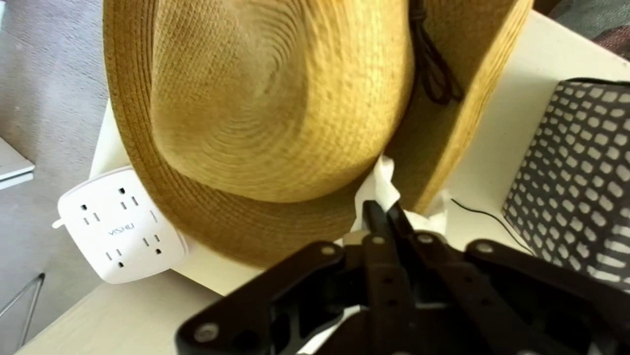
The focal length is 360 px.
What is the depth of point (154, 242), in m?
0.325
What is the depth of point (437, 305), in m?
0.100
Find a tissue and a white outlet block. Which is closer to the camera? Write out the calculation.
Tissue: at (384, 190), depth ~ 16.2 cm
White outlet block: at (123, 224), depth ~ 32.2 cm
Depths: 16.2 < 32.2
Closer to the camera: tissue
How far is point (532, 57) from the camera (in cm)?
26.6
